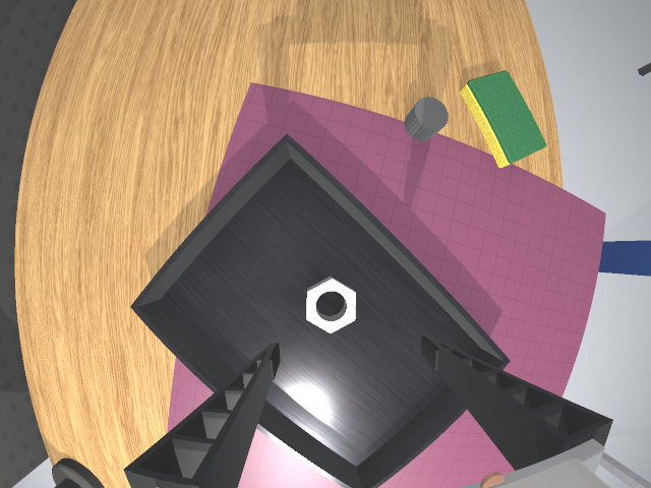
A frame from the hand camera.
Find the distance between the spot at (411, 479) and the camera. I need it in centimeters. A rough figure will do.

Somewhere near 27 cm.

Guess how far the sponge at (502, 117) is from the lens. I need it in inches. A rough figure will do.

10 in.

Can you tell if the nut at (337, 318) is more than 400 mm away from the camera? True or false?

False.

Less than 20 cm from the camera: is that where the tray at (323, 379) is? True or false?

False.

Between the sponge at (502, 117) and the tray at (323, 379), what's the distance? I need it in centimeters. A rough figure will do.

It comes to 30 cm.

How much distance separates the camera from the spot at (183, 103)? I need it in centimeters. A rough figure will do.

That's 26 cm.

